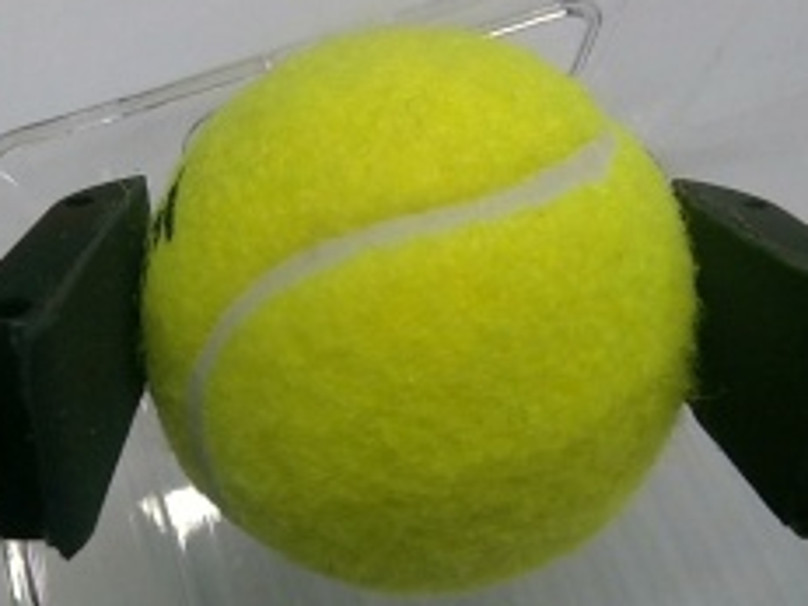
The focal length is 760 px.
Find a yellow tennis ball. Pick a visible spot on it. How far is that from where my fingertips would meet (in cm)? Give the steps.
Where the fingertips would meet: pixel (390, 265), depth ≈ 10.8 cm
Yellow tennis ball: pixel (421, 295), depth ≈ 7.6 cm
Forward = object depth - fingertip depth = 7.6 - 10.8 = -3.2 cm
Right of the fingertips ≈ 0.2 cm
Down from the fingertips ≈ 0.4 cm
Straight-line distance = √(forward² + right² + down²) = √((-3.2)² + 0.2² + 0.4²) = 3.2 cm
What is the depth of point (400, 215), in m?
0.078
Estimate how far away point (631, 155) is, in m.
0.089
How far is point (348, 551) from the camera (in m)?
0.086
